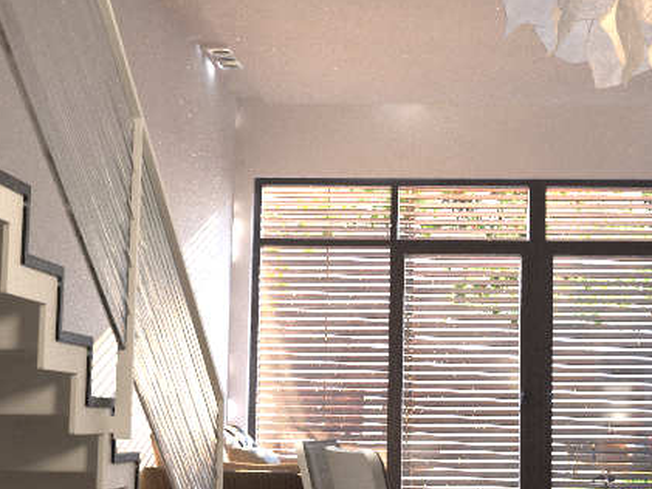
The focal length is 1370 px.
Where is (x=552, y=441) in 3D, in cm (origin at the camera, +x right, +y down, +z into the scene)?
(177, 154, 1060)

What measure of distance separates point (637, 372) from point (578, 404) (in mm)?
531

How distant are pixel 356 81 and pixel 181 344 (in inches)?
210

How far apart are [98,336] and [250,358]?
12.3ft

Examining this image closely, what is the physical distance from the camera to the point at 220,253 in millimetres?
10509

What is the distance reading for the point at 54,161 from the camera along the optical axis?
3523 millimetres

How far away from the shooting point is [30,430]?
4.24m

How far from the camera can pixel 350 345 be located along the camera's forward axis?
11.0m

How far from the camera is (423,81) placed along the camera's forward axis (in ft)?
32.6

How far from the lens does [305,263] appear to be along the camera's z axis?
11.1m

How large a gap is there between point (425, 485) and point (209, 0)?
4443 mm

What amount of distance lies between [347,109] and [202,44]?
1.80 meters

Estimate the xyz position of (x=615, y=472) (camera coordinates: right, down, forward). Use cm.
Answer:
(227, 179, 1058)

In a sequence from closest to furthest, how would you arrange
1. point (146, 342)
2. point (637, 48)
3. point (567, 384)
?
point (637, 48), point (146, 342), point (567, 384)

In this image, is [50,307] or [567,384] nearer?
[50,307]

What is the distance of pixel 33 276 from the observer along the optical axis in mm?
3523

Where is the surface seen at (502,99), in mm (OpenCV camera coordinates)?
(1348, -1103, 10417)

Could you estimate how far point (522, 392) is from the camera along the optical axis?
10.7 meters

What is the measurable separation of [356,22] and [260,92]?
2.01 m

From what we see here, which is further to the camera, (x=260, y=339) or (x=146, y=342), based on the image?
(x=260, y=339)

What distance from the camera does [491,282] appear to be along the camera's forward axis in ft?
35.7

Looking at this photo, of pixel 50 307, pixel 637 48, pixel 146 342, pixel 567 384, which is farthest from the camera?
pixel 567 384
